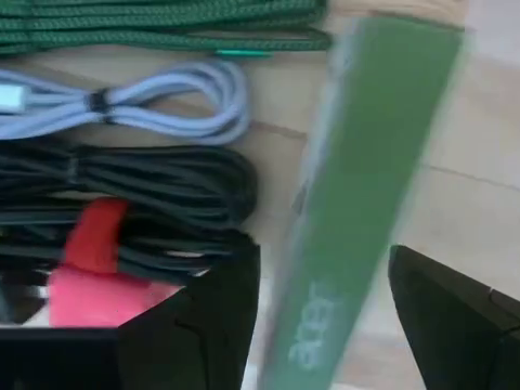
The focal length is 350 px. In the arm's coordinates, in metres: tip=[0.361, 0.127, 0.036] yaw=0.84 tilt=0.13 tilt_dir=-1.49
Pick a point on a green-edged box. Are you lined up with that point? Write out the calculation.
Green-edged box: at (362, 184)
Where the gripper would land: (325, 257)
Gap right in the picture ≈ 0.004 m
Gap up in the picture ≈ 0.042 m
Picture right, in the arm's axes = (cos(yaw), sin(yaw)) = (cos(0.84), sin(0.84)) = (0.667, 0.745)
Picture up, in the arm's axes = (-sin(yaw), cos(yaw)) = (-0.745, 0.667)
Move = gap right * picture right + gap up * picture up = 0.004 * (0.667, 0.745) + 0.042 * (-0.745, 0.667) = (-0.029, 0.031) m
Target = tip + move = (0.361, 0.127) + (-0.029, 0.031) = (0.332, 0.158) m
Distance to move = sqrt((-0.029)^2 + 0.031^2) = 0.042 m
Lined up (within 0.02 m)? 0.042 >= 0.02, so no
